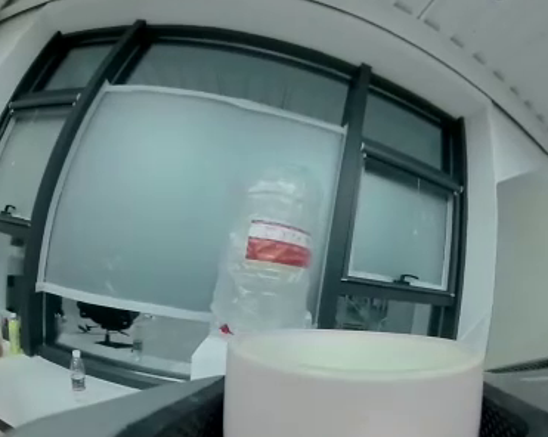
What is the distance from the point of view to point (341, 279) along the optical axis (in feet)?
3.439

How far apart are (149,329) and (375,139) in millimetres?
1772

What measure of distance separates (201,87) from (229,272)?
1.367m

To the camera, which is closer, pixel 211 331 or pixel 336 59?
pixel 211 331

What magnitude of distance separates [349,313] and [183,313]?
87.5 centimetres

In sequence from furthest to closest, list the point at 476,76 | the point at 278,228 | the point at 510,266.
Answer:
the point at 476,76, the point at 510,266, the point at 278,228

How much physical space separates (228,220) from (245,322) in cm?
72.6

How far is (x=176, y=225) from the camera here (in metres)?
1.165

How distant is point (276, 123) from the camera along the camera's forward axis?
4.358ft

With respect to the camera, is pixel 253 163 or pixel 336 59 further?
pixel 336 59

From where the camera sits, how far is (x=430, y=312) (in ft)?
3.878

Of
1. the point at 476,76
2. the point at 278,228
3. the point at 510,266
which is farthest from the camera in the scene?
the point at 476,76

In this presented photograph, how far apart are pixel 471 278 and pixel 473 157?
927mm

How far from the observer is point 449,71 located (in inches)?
46.68

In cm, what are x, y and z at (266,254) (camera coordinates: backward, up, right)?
(-53.4, -8.4, -1.9)

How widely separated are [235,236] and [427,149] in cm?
166.0

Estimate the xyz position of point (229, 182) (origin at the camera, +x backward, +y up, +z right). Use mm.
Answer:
(-1229, 189, -231)

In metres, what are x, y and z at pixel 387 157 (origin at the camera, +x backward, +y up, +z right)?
(-1.212, 0.390, 0.642)

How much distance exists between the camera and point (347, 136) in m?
1.261

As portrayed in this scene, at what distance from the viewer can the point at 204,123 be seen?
1.303 meters

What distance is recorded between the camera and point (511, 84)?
1107mm

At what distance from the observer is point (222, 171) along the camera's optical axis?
1.241 meters
